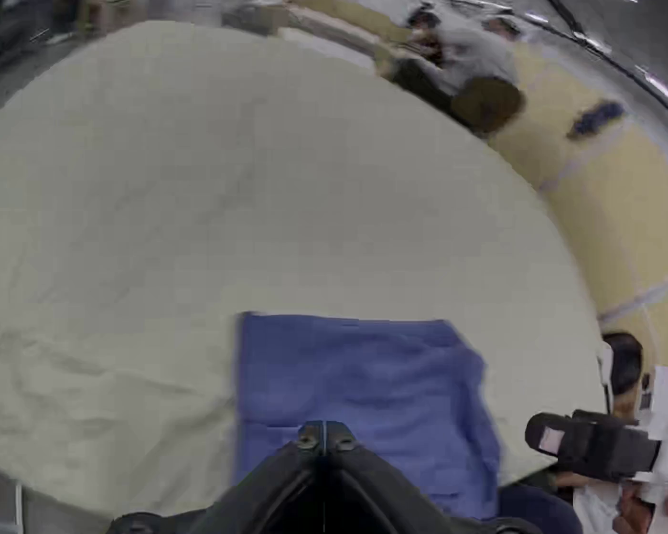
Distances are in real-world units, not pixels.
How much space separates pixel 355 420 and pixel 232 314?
145 mm

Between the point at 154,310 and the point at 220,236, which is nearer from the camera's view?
the point at 154,310

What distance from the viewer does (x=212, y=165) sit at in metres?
0.31

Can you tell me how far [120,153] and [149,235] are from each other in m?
0.15

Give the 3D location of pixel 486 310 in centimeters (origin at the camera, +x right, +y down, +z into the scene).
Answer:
(24.0, 6.2, 38.1)

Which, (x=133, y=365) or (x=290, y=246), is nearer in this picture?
(x=133, y=365)

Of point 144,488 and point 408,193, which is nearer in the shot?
point 144,488

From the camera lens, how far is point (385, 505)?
0.05 metres

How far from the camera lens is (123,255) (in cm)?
20.7

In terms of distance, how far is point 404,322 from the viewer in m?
0.30

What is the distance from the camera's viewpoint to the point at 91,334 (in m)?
0.16

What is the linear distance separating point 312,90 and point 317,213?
1.310 ft

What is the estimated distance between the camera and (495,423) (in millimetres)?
279

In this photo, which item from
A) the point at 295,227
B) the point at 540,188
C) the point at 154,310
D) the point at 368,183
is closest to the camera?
the point at 154,310

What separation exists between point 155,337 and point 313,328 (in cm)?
14.2

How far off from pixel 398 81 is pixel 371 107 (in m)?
1.35

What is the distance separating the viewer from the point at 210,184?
0.949 ft

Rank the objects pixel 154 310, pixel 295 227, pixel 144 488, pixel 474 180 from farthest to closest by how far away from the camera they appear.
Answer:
pixel 474 180
pixel 295 227
pixel 154 310
pixel 144 488

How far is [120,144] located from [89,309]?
235 millimetres

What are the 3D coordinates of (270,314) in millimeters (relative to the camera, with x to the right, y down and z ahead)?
(-58, 43, 240)

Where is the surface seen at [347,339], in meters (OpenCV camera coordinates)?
(0.013, 0.070, 0.256)

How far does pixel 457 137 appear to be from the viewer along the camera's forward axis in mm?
822

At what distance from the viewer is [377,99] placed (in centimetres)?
67.6
